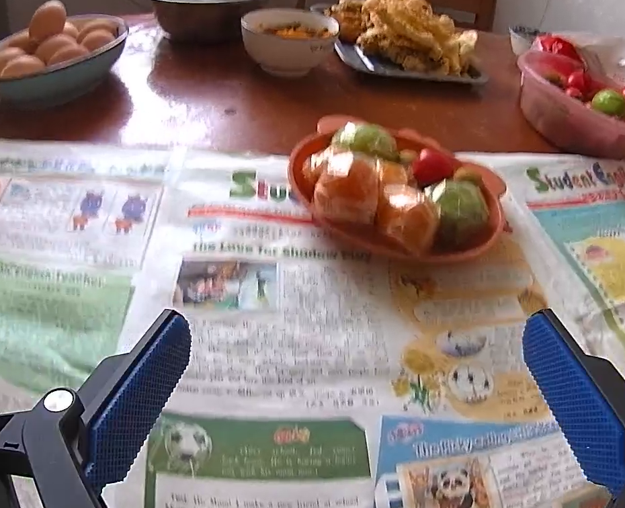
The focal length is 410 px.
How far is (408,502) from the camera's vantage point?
16.7 cm

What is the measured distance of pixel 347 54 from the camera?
47.0 cm

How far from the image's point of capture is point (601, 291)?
0.27 metres

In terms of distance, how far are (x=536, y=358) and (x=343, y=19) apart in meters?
0.58

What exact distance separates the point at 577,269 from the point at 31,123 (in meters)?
0.52

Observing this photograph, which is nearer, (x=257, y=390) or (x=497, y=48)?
(x=257, y=390)

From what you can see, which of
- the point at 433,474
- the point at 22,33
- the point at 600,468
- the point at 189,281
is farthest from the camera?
the point at 22,33

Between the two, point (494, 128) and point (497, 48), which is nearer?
point (494, 128)

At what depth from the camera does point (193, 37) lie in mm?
468

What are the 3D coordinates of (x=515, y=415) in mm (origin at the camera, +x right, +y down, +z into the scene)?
(109, 94, 200)

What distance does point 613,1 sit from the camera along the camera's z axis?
0.69 m

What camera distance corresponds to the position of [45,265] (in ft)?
0.75

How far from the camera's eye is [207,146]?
334mm

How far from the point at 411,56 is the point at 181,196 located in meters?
0.37

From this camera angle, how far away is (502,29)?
1102 millimetres

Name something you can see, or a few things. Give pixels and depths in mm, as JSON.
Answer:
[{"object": "steel bowl", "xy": [211, 3], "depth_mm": 419}, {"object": "orange bowl", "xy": [478, 239], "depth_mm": 264}, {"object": "egg bowl", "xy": [52, 57], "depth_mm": 326}, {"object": "red tomato", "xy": [433, 165], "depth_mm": 276}]

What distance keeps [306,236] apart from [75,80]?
0.946 ft

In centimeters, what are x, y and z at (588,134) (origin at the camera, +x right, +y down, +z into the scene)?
(30.2, -12.6, 36.9)
